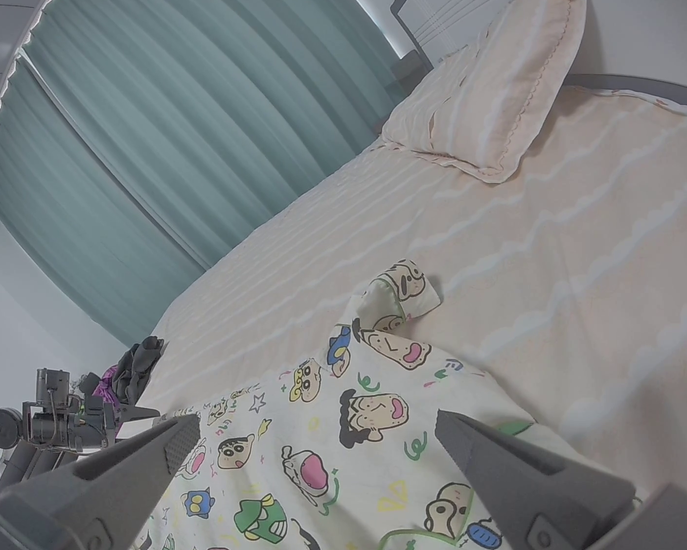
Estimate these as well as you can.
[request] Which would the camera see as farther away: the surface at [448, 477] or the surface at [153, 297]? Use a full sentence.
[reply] Given the surface at [448, 477] and the surface at [153, 297], the farther one from the lens is the surface at [153, 297].
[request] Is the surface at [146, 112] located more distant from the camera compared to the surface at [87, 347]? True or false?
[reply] False
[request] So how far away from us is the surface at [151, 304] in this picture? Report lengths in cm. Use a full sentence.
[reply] The camera is separated from the surface at [151, 304] by 175.5 centimetres.
